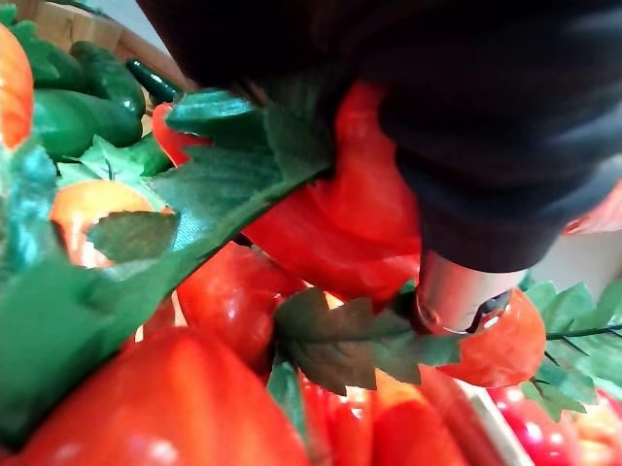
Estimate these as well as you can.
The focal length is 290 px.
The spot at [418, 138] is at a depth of 6.7 centimetres.
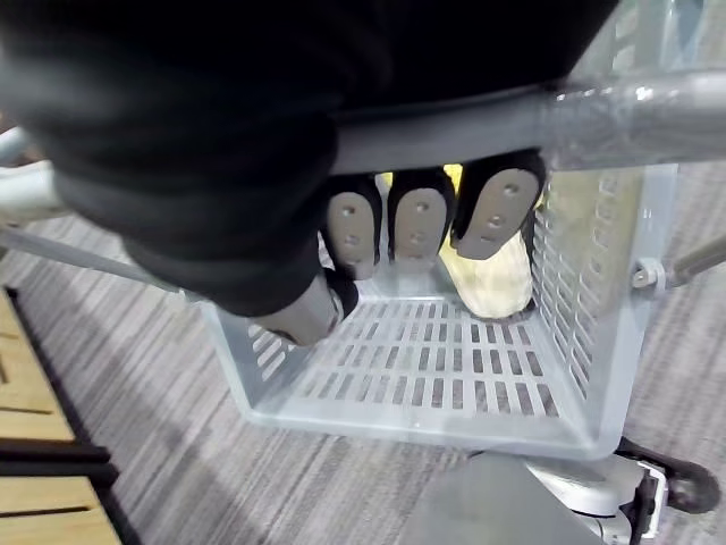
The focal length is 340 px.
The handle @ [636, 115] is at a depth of 5.9 centimetres.
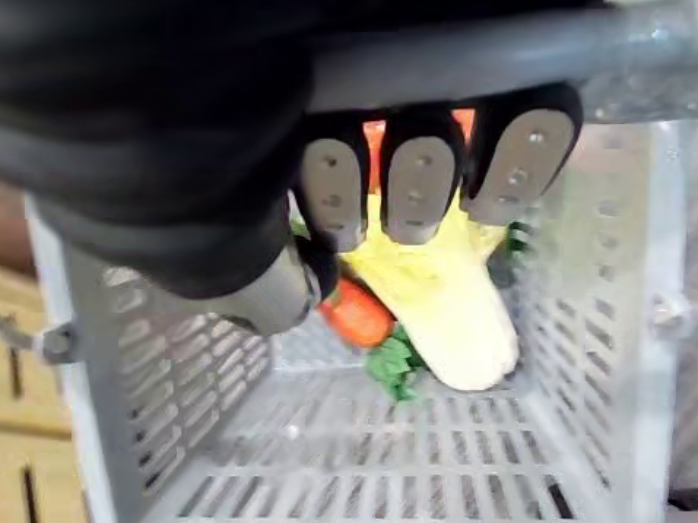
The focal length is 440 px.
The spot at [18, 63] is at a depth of 4.3 centimetres.
